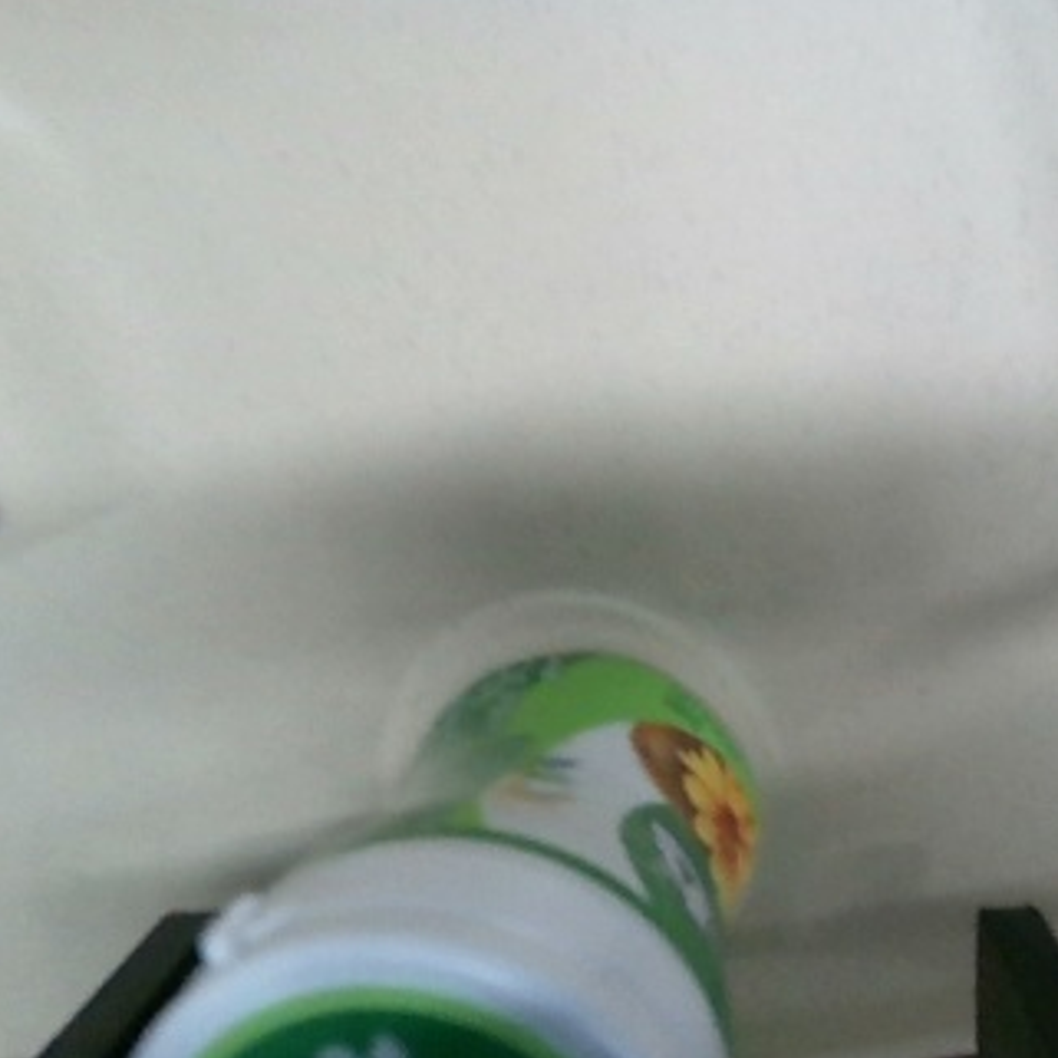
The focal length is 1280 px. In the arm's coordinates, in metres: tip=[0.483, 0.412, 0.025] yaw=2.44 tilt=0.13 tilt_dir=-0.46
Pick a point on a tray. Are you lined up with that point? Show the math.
Tray: at (617, 189)
Spot straight below the gripper: (660, 813)
Offset right in the image ≈ -0.002 m
Offset up in the image ≈ 0.090 m
Image right, in the arm's axes = (cos(yaw), sin(yaw)) = (cos(2.44), sin(2.44)) = (-0.764, 0.645)
Image up, in the arm's axes = (-sin(yaw), cos(yaw)) = (-0.645, -0.764)
Move = offset right * image right + offset up * image up = -0.002 * (-0.764, 0.645) + 0.090 * (-0.645, -0.764) = (-0.057, -0.070) m
Target = tip + move = (0.483, 0.412) + (-0.057, -0.070) = (0.426, 0.342) m
Length of the move = sqrt((-0.057)^2 + (-0.070)^2) = 0.090 m
Lined up (within 0.02 m)? 0.090 >= 0.02, so no
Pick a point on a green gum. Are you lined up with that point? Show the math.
Green gum: at (453, 1046)
Spot straight below the gripper: (660, 813)
Offset right in the image ≈ 0.000 m
Offset up in the image ≈ 0.021 m, after correcting for the viewing angle (in raw pixels, the point is below the landing spot)
Image right, in the arm's axes = (cos(yaw), sin(yaw)) = (cos(2.44), sin(2.44)) = (-0.764, 0.645)
Image up, in the arm's axes = (-sin(yaw), cos(yaw)) = (-0.645, -0.764)
Move = offset right * image right + offset up * image up = 0.000 * (-0.764, 0.645) + 0.021 * (-0.645, -0.764) = (-0.014, -0.016) m
Target = tip + move = (0.483, 0.412) + (-0.014, -0.016) = (0.469, 0.396) m
Length of the move = sqrt((-0.014)^2 + (-0.016)^2) = 0.021 m
Lined up (within 0.02 m)? 0.021 >= 0.02, so no
